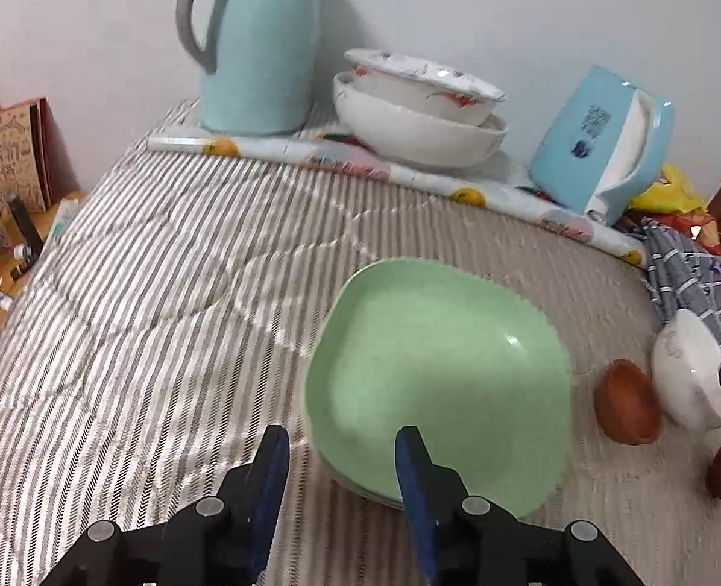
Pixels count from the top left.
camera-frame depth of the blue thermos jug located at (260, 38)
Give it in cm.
Estimated at 29 cm.

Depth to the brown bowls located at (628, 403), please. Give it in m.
Maybe 0.23 m.

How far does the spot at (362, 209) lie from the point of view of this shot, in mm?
It's 320 mm away.

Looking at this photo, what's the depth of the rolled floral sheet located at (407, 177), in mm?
That's 345 mm.

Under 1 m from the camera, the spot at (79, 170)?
Yes

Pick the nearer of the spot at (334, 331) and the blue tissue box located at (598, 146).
Pretty sure it's the spot at (334, 331).

